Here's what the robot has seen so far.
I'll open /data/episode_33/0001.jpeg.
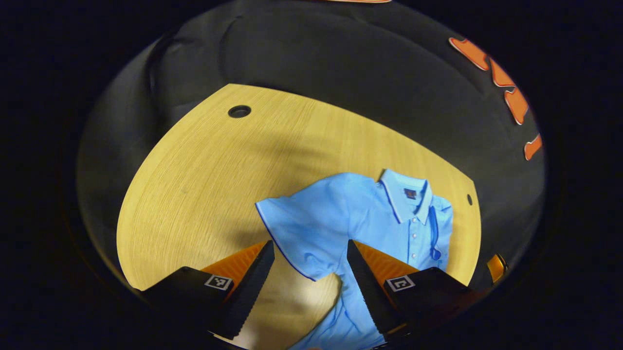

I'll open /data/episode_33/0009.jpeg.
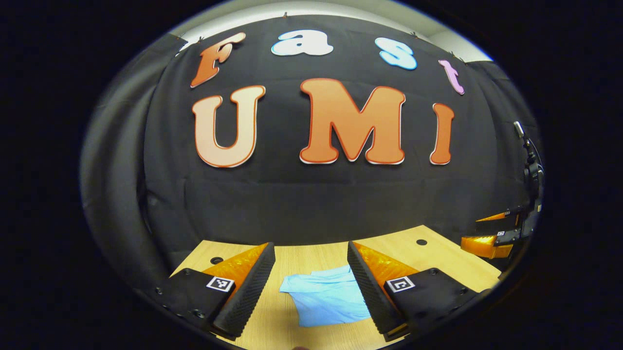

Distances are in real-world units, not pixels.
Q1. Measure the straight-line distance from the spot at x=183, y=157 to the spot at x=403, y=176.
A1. about 87.0 cm

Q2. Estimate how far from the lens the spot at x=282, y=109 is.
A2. about 43.3 cm

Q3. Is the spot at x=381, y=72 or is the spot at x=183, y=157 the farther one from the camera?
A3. the spot at x=183, y=157

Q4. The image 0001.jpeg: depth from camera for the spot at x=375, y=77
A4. about 26.8 cm

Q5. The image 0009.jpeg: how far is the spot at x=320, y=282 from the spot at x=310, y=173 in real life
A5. about 39.4 cm

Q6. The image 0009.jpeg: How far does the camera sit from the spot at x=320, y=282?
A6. about 36.6 cm

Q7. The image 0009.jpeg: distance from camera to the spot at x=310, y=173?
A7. about 49.4 cm

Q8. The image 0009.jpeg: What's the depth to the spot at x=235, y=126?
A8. about 44.8 cm

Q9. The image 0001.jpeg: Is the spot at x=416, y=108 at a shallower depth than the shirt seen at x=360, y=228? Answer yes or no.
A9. no

